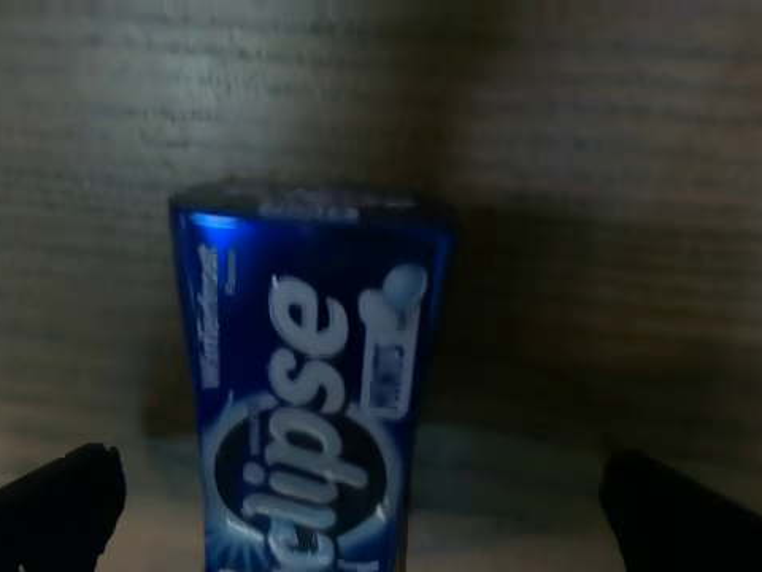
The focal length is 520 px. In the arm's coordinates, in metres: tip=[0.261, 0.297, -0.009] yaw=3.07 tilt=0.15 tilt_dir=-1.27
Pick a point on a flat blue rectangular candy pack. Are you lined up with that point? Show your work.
Flat blue rectangular candy pack: pixel (310, 366)
Going straight down, the gripper lands at: (368, 450)
Offset right in the picture ≈ -0.007 m
Offset up in the picture ≈ 0.029 m
Picture right, in the arm's axes = (cos(yaw), sin(yaw)) = (cos(3.07), sin(3.07)) = (-0.997, 0.072)
Picture up, in the arm's axes = (-sin(yaw), cos(yaw)) = (-0.072, -0.997)
Move = offset right × picture right + offset up × picture up = -0.007 × (-0.997, 0.072) + 0.029 × (-0.072, -0.997) = (0.005, -0.029) m
New position = tip + move = (0.261, 0.297) + (0.005, -0.029) = (0.266, 0.268) m
Distance to move = √(0.005² + (-0.029)²) = 0.029 m
Lined up (within 0.02 m)? 0.029 ≥ 0.02, so no
